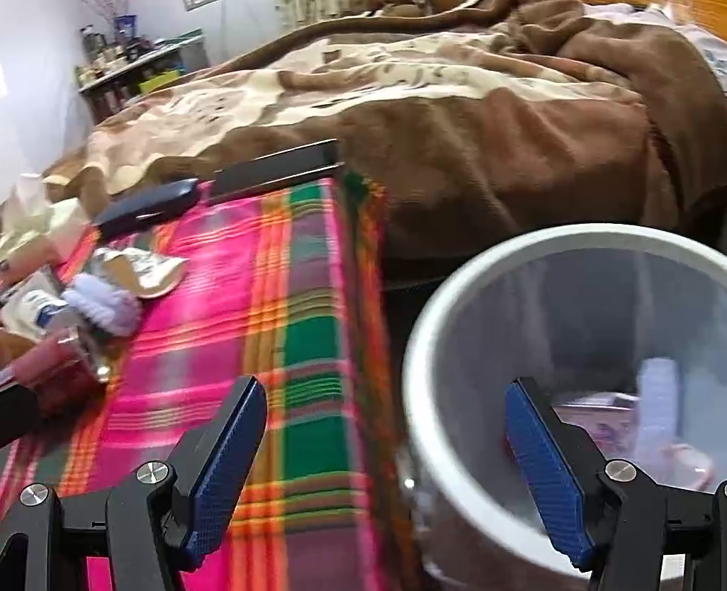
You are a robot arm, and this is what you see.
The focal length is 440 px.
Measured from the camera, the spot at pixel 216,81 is 1375 mm away.
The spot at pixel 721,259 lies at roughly 219 mm from the camera.
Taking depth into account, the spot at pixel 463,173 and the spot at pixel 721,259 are 436 mm apart.
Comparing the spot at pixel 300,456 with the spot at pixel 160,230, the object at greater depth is the spot at pixel 160,230.
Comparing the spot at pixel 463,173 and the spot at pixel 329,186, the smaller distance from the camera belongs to the spot at pixel 329,186.
